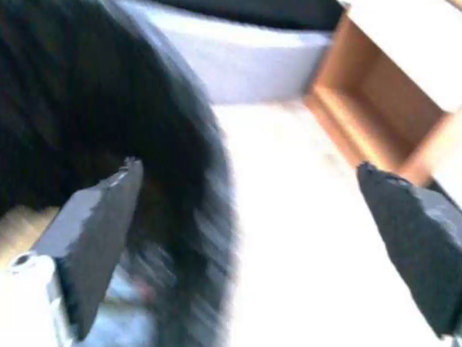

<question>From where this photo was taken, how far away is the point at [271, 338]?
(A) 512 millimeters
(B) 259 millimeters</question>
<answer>(A)</answer>
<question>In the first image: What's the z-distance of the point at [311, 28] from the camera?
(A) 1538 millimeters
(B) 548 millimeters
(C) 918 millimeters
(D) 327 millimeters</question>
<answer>(C)</answer>
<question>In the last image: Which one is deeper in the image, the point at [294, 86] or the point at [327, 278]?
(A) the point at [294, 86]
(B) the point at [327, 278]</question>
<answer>(A)</answer>
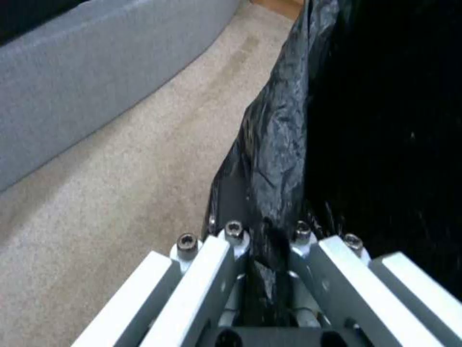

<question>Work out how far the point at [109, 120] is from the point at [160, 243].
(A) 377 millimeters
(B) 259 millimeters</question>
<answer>(B)</answer>
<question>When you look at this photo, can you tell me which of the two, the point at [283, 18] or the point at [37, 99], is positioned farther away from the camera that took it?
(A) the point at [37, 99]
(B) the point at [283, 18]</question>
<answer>(B)</answer>
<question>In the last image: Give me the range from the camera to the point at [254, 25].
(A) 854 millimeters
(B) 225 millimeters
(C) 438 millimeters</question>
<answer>(A)</answer>
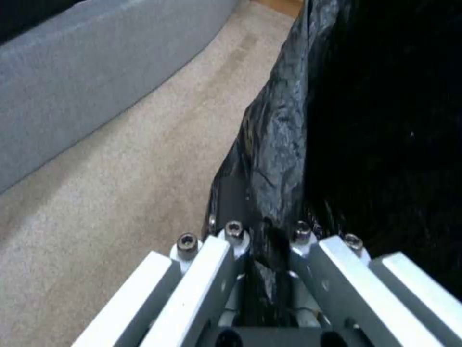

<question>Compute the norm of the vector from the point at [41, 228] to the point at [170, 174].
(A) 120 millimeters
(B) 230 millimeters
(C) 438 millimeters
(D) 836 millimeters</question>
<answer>(B)</answer>
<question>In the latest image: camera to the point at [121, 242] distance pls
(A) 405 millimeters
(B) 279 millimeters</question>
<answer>(A)</answer>
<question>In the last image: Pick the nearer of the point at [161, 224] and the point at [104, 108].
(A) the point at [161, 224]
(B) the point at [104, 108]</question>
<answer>(A)</answer>
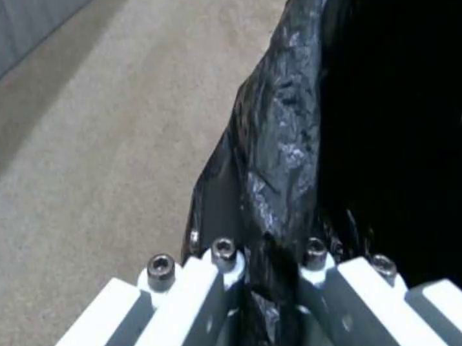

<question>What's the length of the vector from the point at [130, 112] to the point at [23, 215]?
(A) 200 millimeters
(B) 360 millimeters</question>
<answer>(A)</answer>
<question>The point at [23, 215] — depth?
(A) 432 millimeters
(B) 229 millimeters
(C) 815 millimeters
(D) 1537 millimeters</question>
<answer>(A)</answer>
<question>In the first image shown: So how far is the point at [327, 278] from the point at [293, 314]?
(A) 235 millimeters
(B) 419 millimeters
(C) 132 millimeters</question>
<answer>(C)</answer>
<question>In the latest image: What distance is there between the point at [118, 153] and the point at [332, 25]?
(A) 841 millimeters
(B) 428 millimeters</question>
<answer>(B)</answer>
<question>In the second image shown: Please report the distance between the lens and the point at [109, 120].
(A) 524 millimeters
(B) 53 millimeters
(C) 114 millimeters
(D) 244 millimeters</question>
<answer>(A)</answer>
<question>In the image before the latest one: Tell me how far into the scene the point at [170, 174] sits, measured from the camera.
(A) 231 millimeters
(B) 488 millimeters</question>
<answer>(B)</answer>
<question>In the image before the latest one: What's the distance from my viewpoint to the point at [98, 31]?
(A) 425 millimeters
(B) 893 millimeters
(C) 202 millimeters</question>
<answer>(A)</answer>
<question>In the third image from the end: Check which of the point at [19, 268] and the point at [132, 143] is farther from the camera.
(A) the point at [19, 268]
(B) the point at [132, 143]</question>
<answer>(B)</answer>
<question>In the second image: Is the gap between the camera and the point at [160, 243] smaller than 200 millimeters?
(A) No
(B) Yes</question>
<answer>(A)</answer>
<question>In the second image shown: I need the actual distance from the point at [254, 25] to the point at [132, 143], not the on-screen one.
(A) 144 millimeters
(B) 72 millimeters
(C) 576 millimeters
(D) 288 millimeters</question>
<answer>(C)</answer>
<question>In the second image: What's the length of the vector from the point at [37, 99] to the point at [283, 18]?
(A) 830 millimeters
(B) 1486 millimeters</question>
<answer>(A)</answer>
